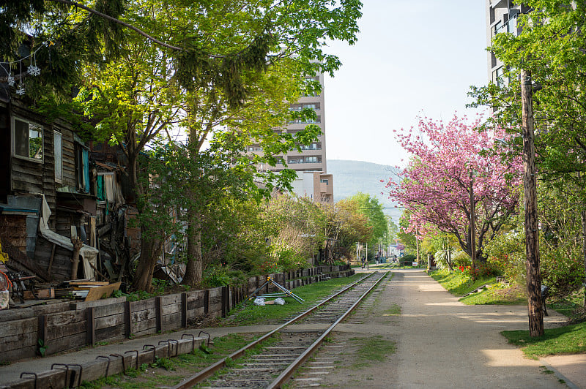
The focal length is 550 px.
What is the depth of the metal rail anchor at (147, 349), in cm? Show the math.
Edge pixels: (151, 344), (151, 363)
Actual size ≈ 37.8 cm
Size in pixels = 363 − 344 = 19 px
Distance = focal length × actual size / size in pixels = 550 × 37.8 / 19 = 1094.2 cm
